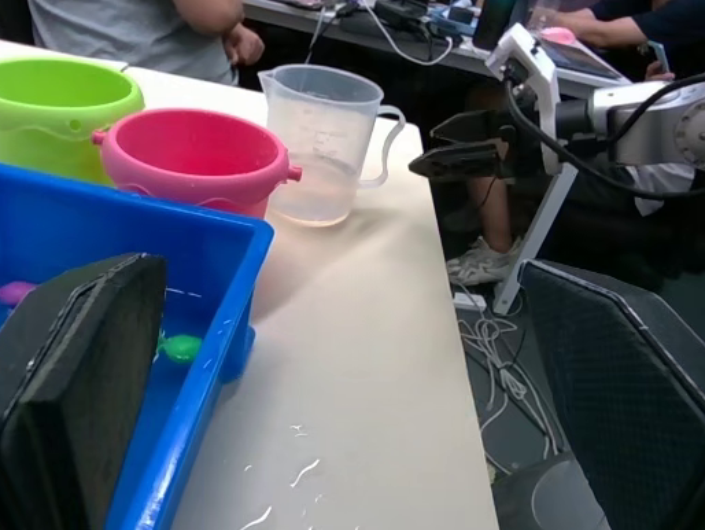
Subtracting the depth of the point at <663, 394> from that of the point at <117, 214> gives 215 millimeters.
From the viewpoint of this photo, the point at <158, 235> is 284 millimeters away.
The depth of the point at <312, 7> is 1116 millimeters.
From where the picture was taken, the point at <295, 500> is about 247 millimeters away.
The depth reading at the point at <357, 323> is 361 millimeters.
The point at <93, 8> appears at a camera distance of 826 millimeters.
